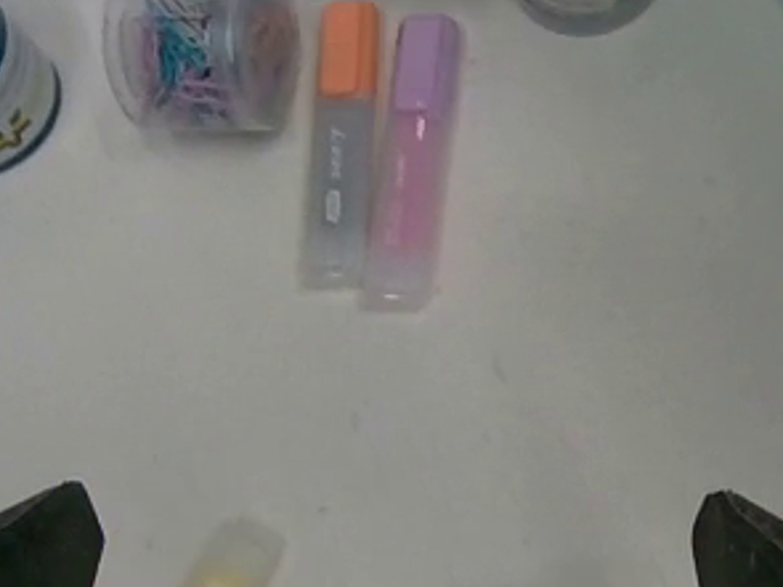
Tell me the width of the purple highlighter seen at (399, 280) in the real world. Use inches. Best guess: 1.0 inches.
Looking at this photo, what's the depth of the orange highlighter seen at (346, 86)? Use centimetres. Around 39.2 centimetres.
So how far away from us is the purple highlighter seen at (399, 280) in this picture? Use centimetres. Looks like 37.1 centimetres.
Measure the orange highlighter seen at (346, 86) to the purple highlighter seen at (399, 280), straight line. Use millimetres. About 81 millimetres.
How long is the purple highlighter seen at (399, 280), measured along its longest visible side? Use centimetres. About 11.4 centimetres.
